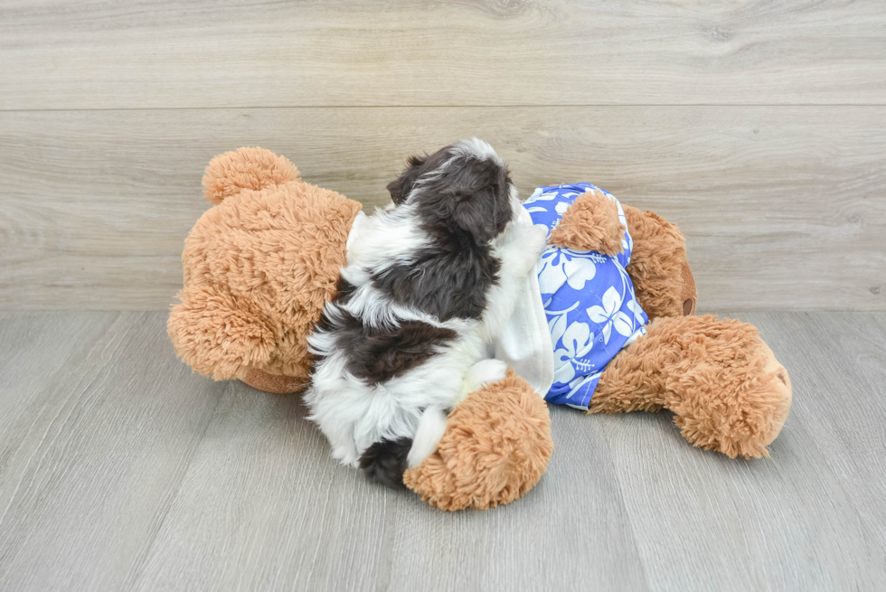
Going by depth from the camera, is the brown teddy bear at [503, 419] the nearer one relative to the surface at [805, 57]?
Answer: Yes
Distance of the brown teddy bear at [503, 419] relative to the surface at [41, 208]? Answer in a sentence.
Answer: The real-world distance between the surface at [41, 208] and the brown teddy bear at [503, 419] is approximately 47.9 cm.
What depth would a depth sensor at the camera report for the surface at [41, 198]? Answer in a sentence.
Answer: The camera sees the surface at [41, 198] at a depth of 68.7 cm.
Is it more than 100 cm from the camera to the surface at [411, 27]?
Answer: No
